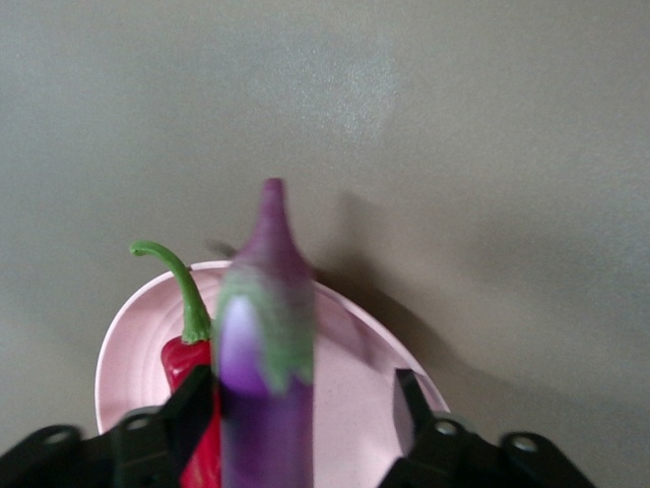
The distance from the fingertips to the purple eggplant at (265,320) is 5 cm.
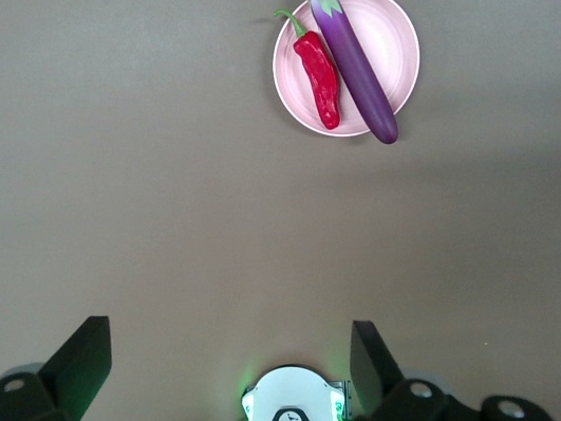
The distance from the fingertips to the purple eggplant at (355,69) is 45 cm.
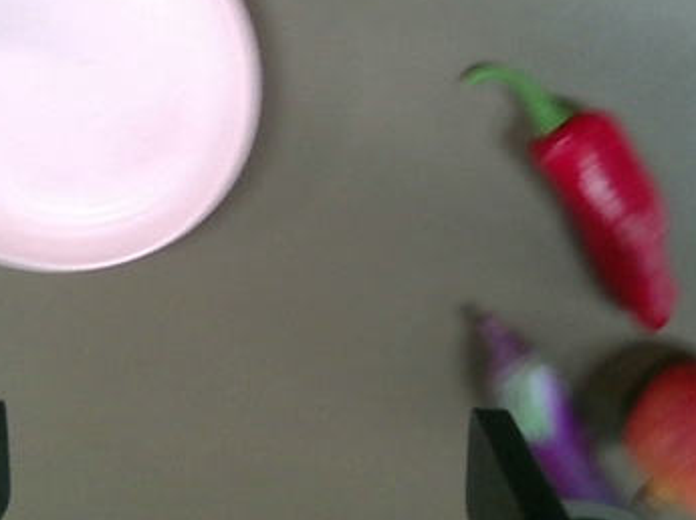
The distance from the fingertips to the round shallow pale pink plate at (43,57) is 27 cm.
